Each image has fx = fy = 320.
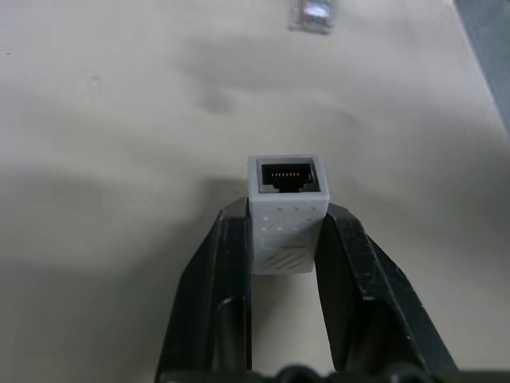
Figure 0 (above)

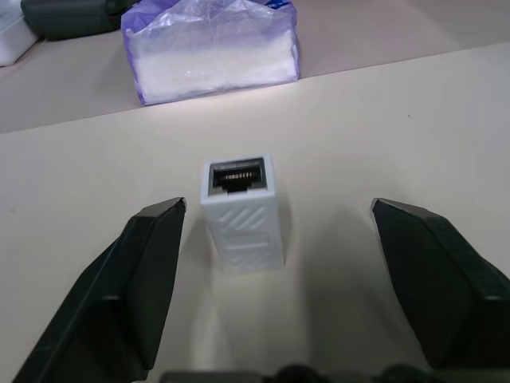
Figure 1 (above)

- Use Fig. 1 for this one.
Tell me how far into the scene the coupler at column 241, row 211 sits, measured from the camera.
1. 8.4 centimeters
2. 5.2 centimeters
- 1
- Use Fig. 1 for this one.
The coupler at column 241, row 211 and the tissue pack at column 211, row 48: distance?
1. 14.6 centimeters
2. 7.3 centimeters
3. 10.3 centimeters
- 3
